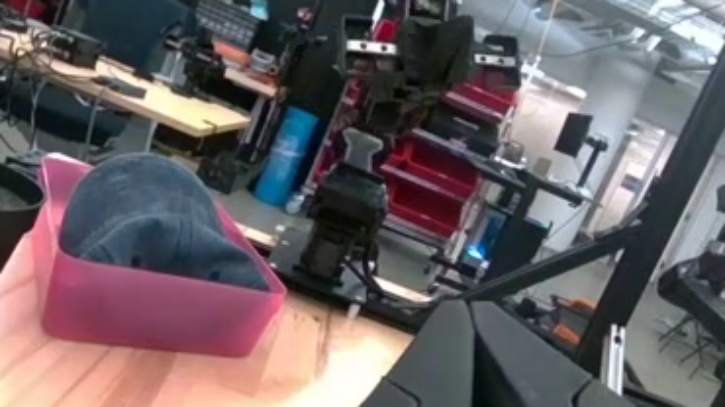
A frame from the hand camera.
Relative to the camera, point (132, 83) is deeper than point (549, 368) by 232.2 centimeters.
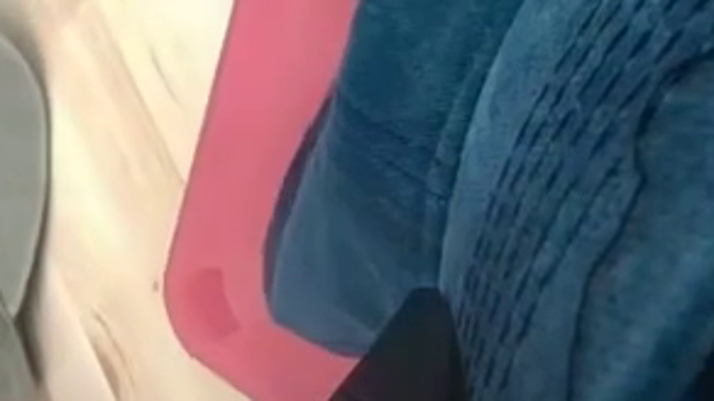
Relative to the camera, point (172, 350) is deeper than point (443, 321) by 23.3 centimeters.
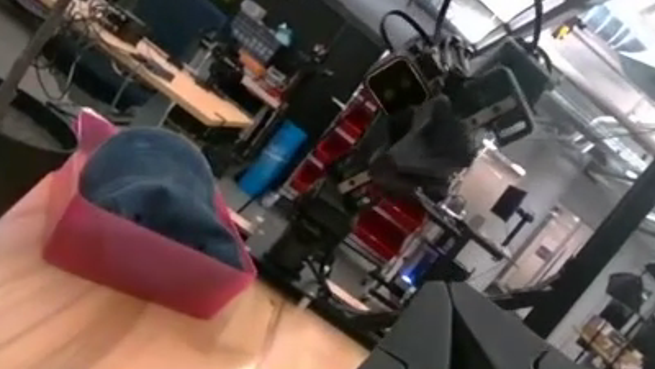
Relative to the camera, point (456, 238) is deeper than point (2, 269) by 403.1 centimeters.
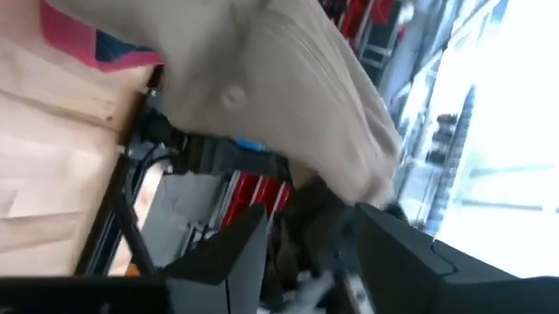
Relative to the camera, point (377, 55) is deeper than point (508, 227) by 206.1 centimeters.
